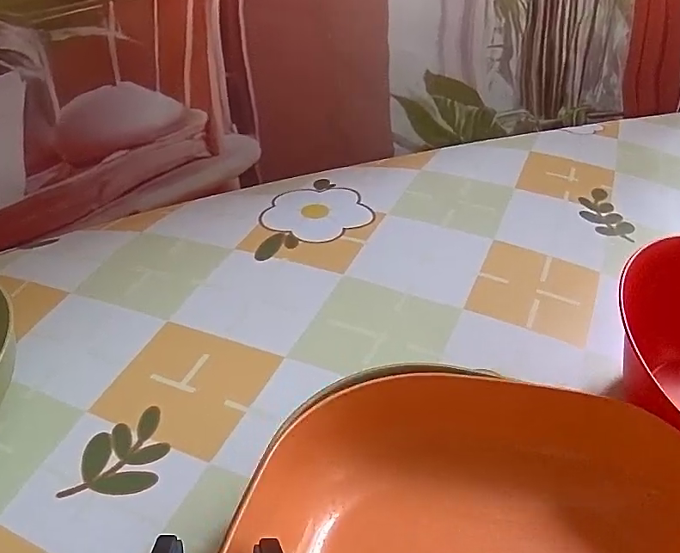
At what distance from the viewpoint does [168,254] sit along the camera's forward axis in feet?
1.035

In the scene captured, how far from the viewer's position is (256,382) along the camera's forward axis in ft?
0.819

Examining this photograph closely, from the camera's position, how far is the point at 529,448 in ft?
0.660

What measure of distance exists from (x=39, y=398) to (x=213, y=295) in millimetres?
92

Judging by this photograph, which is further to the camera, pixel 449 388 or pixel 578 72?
pixel 578 72

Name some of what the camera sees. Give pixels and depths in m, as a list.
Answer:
- orange plate (484, 532): 0.187 m

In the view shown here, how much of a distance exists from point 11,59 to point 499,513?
0.363 m

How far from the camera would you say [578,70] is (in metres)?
0.612

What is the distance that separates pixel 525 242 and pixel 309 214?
0.387 ft

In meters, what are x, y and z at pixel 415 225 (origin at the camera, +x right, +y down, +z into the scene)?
(0.041, -0.028, 0.348)

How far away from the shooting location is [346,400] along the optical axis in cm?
19.2

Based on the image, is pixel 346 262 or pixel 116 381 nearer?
pixel 116 381

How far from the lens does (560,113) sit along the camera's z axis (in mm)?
632

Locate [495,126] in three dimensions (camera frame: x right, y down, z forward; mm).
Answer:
(155, -149, 606)

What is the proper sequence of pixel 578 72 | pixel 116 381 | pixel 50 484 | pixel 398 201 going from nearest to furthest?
pixel 50 484 → pixel 116 381 → pixel 398 201 → pixel 578 72

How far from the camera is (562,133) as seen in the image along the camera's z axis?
451 millimetres

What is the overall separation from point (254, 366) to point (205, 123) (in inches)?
9.96

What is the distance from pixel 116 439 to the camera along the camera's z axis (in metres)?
0.226
